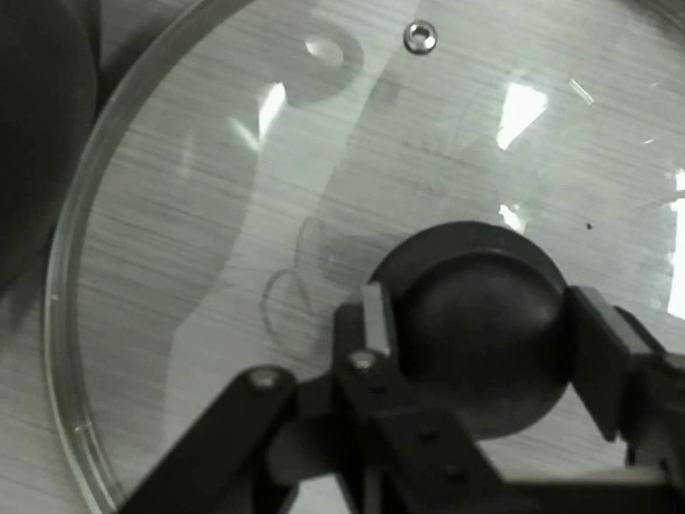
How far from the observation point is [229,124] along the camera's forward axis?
0.684 ft

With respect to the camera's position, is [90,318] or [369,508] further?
[90,318]

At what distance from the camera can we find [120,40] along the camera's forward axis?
8.32 inches

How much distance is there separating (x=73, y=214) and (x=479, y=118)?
0.133 meters

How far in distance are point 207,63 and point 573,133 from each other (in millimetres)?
121

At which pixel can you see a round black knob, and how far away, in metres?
(475, 316), 0.155 metres

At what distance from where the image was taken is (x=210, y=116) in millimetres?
209

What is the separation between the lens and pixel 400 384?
0.389 feet

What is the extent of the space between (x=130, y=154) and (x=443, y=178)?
0.102 m

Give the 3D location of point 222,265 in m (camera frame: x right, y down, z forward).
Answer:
(-0.039, 0.003, 0.210)

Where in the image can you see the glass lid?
(444, 184)

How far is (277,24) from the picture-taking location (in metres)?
0.207

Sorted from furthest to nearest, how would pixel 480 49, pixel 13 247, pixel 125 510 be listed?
pixel 480 49, pixel 13 247, pixel 125 510

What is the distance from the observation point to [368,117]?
0.680 feet

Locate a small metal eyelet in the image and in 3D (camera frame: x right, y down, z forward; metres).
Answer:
[421,37], at (0.025, -0.071, 0.206)

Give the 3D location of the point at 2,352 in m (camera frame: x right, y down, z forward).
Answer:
(-0.113, 0.032, 0.215)

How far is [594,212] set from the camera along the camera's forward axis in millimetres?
206

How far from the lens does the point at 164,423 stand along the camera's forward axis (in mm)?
213

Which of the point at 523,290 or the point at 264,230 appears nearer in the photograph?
the point at 523,290

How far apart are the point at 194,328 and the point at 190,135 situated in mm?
63
